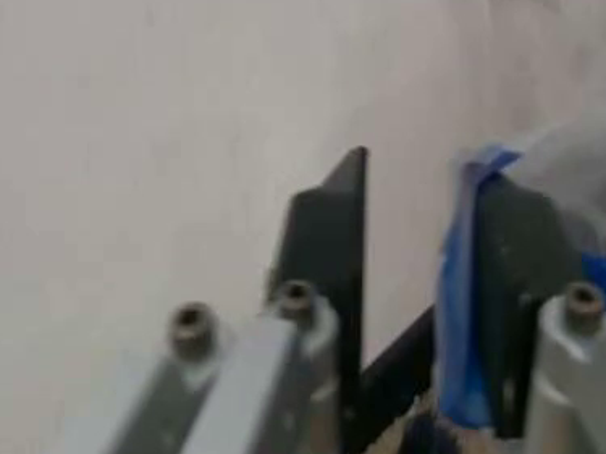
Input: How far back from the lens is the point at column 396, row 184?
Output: 0.353 m
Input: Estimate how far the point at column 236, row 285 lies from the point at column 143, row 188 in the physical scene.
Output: 0.074 m
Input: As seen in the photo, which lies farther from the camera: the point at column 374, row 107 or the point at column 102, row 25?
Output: The point at column 374, row 107
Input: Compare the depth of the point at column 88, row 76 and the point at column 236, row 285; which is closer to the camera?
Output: The point at column 88, row 76
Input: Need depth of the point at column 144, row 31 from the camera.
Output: 0.268 m
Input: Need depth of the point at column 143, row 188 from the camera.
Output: 0.293 m
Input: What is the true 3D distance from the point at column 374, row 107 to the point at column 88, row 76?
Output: 0.161 m
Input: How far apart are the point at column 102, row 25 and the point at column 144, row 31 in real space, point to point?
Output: 0.019 m
